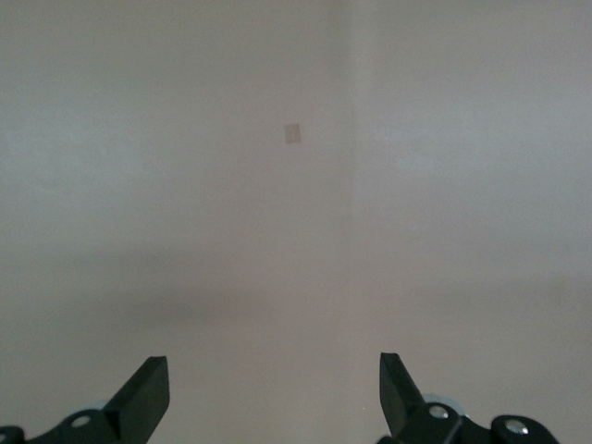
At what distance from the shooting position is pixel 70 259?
1.864ft

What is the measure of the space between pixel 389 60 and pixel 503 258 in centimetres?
36.9

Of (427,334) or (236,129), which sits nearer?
(236,129)

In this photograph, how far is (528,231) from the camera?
1.919ft

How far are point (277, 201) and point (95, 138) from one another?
29.8 cm

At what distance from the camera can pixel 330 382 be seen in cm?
60.2

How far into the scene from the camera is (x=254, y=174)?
563 mm

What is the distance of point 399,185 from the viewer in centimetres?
57.1

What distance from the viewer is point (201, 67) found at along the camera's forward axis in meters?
0.544

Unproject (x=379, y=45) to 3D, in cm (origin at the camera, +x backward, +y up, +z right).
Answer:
(-54.9, 27.8, 12.4)

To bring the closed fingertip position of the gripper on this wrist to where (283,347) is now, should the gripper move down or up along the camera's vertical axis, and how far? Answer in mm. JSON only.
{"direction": "down", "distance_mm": 139}

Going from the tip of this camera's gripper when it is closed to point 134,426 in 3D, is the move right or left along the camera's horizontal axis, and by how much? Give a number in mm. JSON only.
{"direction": "left", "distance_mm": 45}

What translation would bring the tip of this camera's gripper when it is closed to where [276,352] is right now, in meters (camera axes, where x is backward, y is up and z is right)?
(-0.430, -0.148, -0.027)

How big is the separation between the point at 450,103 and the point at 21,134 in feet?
2.190

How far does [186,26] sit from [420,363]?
65.6cm

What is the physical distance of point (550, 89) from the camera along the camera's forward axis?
562 millimetres

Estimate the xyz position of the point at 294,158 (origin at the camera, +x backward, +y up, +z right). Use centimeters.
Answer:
(-56.3, 10.6, -0.7)

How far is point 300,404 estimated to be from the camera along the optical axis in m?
0.605

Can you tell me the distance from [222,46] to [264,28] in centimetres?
6.9

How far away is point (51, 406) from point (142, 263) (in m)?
0.291

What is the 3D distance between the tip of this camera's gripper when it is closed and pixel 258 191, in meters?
0.422

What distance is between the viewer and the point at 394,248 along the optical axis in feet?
1.907

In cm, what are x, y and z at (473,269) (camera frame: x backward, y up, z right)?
(-58.9, -7.2, 28.7)
